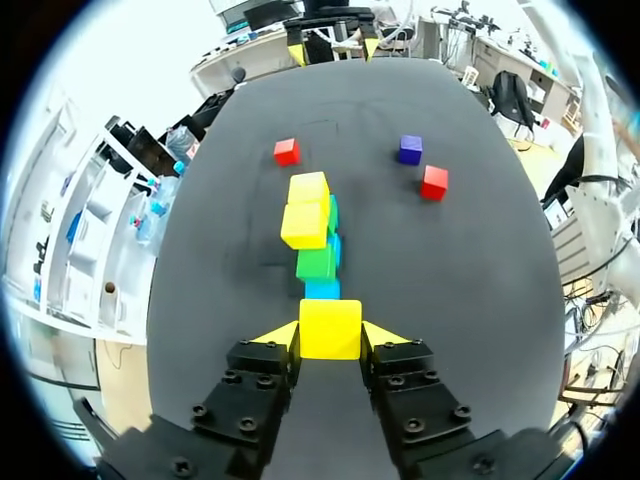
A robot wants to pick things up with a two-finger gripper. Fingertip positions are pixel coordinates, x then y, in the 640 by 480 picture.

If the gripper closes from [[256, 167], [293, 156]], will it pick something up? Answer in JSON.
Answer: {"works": false, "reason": "finger_hits_object"}

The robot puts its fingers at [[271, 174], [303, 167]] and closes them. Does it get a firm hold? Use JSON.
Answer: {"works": false, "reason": "misses"}

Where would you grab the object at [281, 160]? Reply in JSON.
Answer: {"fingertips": [[270, 159], [309, 150]]}

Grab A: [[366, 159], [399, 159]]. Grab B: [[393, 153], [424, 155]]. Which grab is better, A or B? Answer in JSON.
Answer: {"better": "B", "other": "finger_hits_object"}

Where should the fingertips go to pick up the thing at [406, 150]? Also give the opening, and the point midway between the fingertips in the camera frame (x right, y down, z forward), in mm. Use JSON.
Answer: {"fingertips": [[391, 152], [426, 157]], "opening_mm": 52, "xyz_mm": [116, -131, 272]}

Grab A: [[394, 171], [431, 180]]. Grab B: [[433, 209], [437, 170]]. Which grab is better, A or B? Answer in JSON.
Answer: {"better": "B", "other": "finger_hits_object"}

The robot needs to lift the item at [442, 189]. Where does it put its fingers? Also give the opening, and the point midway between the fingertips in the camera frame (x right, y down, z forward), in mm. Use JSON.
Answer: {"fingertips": [[413, 182], [450, 192]], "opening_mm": 52, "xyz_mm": [134, -75, 246]}

